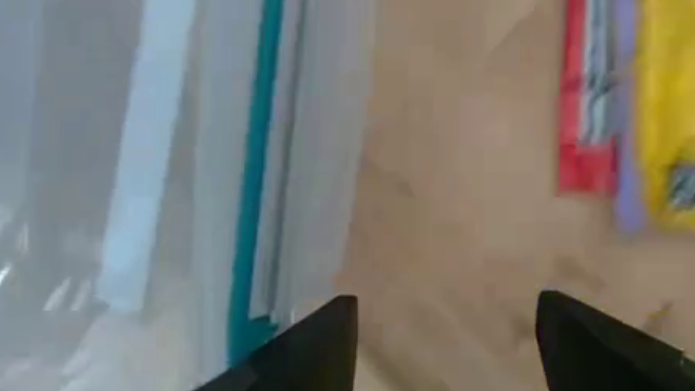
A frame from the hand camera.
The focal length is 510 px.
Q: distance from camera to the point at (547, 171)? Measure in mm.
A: 139 mm
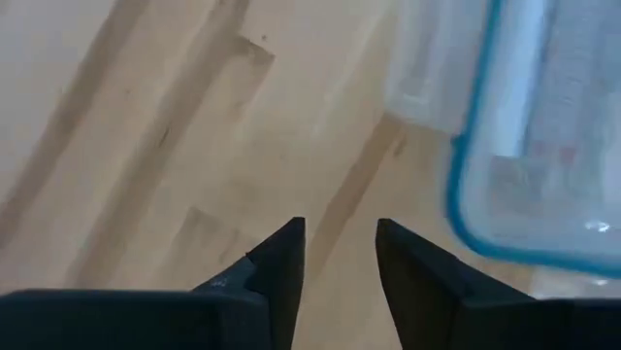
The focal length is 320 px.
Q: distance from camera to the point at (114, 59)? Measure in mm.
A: 175 mm
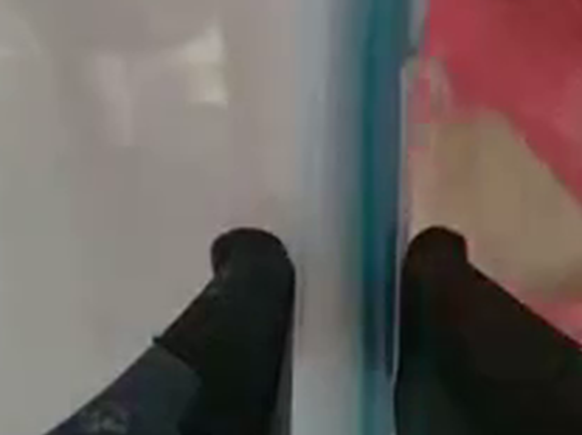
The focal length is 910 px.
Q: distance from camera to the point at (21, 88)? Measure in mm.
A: 200 mm
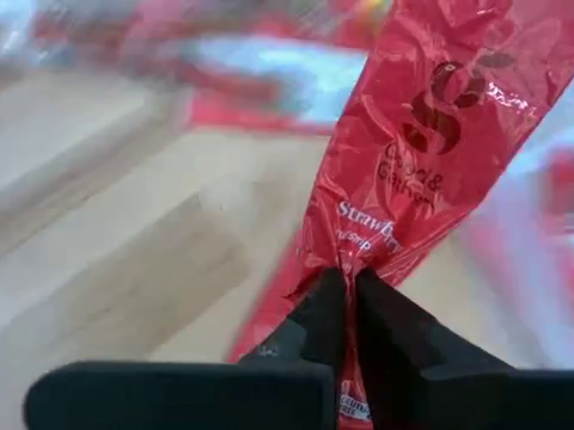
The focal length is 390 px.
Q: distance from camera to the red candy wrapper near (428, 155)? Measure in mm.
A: 108 mm
